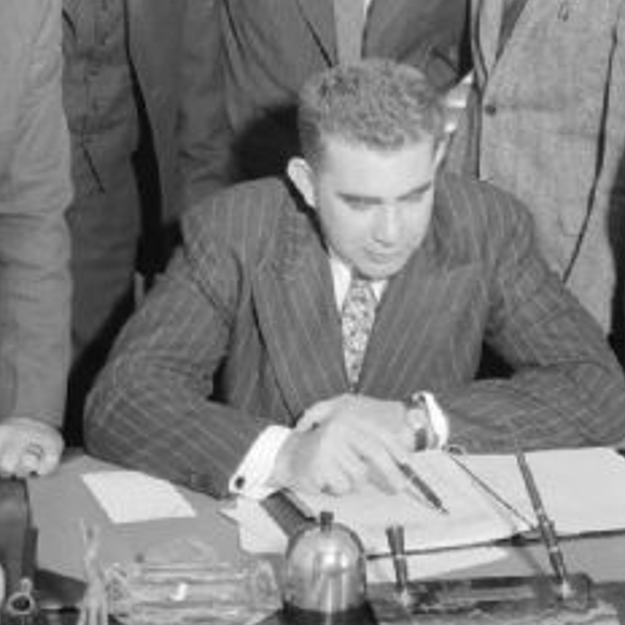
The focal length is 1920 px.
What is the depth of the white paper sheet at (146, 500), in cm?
232.4
